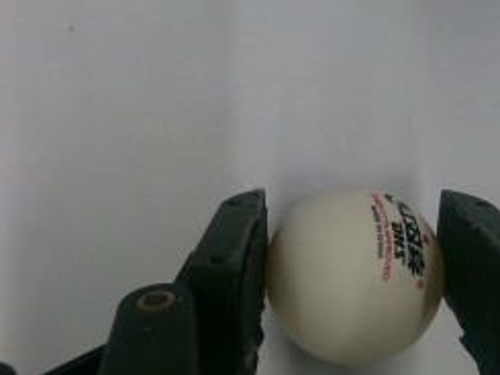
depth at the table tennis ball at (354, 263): 3.0 inches.
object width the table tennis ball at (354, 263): 1.3 inches.
